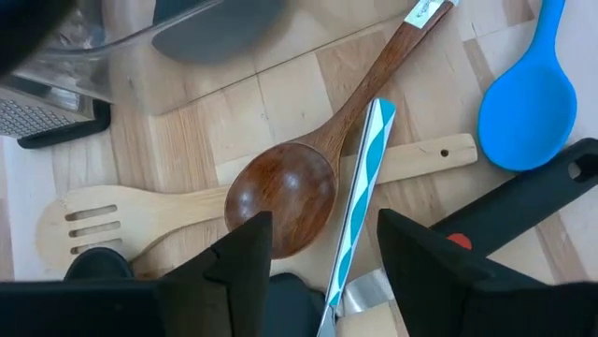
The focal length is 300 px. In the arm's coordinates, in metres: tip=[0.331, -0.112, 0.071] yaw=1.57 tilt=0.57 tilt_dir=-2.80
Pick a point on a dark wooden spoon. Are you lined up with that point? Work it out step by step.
Dark wooden spoon: at (286, 195)
Where the gripper would land: (343, 226)
Gap right in the picture ≈ -0.028 m
Gap up in the picture ≈ 0.016 m
Picture right, in the arm's axes = (cos(yaw), sin(yaw)) = (cos(1.57), sin(1.57)) = (0.001, 1.000)
Picture up, in the arm's axes = (-sin(yaw), cos(yaw)) = (-1.000, 0.001)
Move = gap right × picture right + gap up × picture up = -0.028 × (0.001, 1.000) + 0.016 × (-1.000, 0.001) = (-0.016, -0.028) m
Target = tip + move = (0.331, -0.112) + (-0.016, -0.028) = (0.315, -0.140) m
Distance to move = √((-0.016)² + (-0.028)²) = 0.032 m
Lined up (within 0.02 m)? 0.032 ≥ 0.02, so no
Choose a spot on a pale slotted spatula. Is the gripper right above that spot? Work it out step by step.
Pale slotted spatula: at (122, 216)
Where the gripper would land: (343, 226)
Gap right in the picture ≈ -0.153 m
Gap up in the picture ≈ 0.007 m
Picture right, in the arm's axes = (cos(yaw), sin(yaw)) = (cos(1.57), sin(1.57)) = (0.001, 1.000)
Picture up, in the arm's axes = (-sin(yaw), cos(yaw)) = (-1.000, 0.001)
Move = gap right × picture right + gap up × picture up = -0.153 × (0.001, 1.000) + 0.007 × (-1.000, 0.001) = (-0.007, -0.153) m
Target = tip + move = (0.331, -0.112) + (-0.007, -0.153) = (0.324, -0.265) m
Distance to move = √((-0.007)² + (-0.153)²) = 0.153 m
Lined up (within 0.02 m)? 0.153 ≥ 0.02, so no
